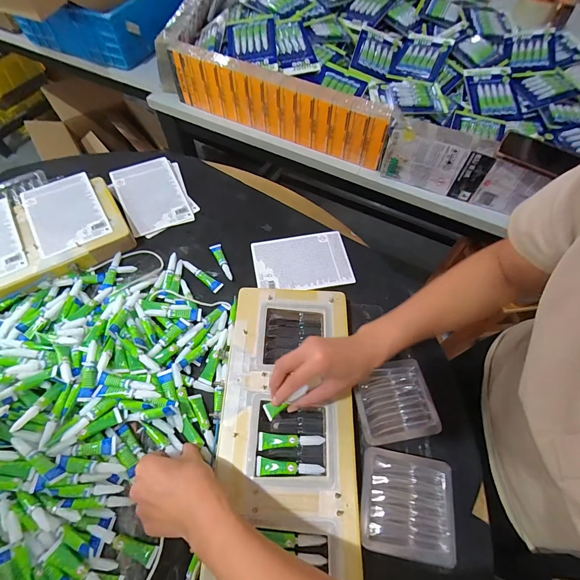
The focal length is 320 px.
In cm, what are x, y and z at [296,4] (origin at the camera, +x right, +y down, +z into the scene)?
(1.6, -71.7, 80.5)

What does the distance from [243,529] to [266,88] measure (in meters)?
0.729

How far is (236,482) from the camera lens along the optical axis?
0.373 m

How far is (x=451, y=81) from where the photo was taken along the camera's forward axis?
782 mm

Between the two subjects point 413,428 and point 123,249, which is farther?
point 123,249

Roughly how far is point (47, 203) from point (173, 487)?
1.756 ft

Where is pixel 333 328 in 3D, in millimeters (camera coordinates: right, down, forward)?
(67, 59, 489)

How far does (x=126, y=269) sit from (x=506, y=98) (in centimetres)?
93.2

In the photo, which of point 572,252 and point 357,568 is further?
point 357,568

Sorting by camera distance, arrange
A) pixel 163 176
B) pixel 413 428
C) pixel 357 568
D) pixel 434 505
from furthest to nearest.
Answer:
pixel 163 176 > pixel 413 428 > pixel 434 505 > pixel 357 568

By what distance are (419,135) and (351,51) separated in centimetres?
43.2

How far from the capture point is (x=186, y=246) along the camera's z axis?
0.581 m

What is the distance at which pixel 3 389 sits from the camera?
0.411 m

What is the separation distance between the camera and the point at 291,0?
0.805 meters

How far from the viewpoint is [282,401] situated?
1.228 ft

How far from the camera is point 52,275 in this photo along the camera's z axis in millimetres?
519

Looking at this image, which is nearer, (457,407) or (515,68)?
(457,407)

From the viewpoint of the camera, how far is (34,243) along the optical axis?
1.734 ft

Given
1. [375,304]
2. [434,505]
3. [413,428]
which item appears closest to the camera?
[434,505]

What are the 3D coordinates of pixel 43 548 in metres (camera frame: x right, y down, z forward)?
(-0.271, 0.284, 0.351)

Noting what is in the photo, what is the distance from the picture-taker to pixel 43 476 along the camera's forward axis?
36.6 centimetres

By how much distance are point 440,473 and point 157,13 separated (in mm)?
1282

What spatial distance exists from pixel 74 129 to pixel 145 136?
0.283 meters
